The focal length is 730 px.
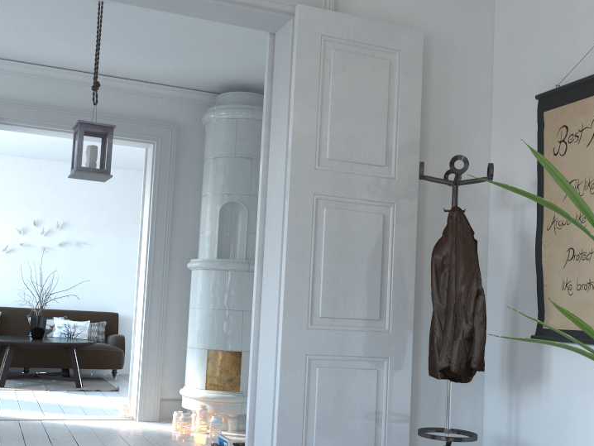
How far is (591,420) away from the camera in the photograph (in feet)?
9.97

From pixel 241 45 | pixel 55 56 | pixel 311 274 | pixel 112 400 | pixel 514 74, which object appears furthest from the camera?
pixel 112 400

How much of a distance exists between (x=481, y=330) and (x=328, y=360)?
2.21 ft

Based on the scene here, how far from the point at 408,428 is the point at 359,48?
5.85ft

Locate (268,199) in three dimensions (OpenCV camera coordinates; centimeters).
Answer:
(-14, -11, 352)

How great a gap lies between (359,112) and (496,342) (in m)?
1.31

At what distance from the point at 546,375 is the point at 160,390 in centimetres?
357

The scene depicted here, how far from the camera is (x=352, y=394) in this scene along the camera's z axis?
3295 mm

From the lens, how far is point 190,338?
586cm

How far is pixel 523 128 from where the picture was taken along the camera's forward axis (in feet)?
11.9

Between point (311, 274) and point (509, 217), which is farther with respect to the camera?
point (509, 217)

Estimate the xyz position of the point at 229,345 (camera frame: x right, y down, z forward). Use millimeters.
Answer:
(-526, 956, 5677)

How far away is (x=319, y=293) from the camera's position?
329 centimetres

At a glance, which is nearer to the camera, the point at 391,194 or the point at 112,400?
the point at 391,194

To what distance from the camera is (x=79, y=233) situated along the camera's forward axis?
9750 millimetres

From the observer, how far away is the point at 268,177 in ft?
11.7

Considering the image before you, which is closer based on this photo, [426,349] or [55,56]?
[426,349]

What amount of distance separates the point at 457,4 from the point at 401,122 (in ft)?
2.54

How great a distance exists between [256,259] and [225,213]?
243 centimetres

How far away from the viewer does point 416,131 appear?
11.7 feet

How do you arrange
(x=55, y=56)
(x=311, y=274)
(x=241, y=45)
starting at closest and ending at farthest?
(x=311, y=274), (x=241, y=45), (x=55, y=56)

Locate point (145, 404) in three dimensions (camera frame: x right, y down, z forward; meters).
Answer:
(-1.25, 1.49, 5.93)

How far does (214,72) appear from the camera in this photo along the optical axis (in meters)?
5.83
